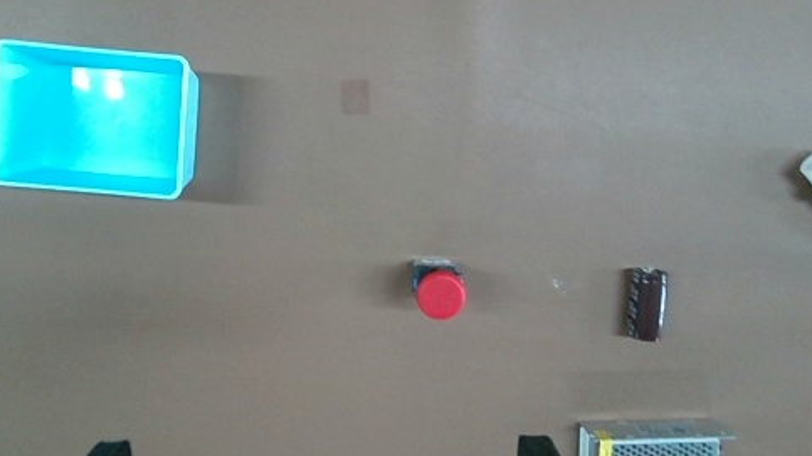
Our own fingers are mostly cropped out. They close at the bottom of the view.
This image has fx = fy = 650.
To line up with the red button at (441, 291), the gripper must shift right.
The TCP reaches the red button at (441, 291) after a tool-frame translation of 2.6 inches right, 1.3 inches down and 13.4 inches forward.
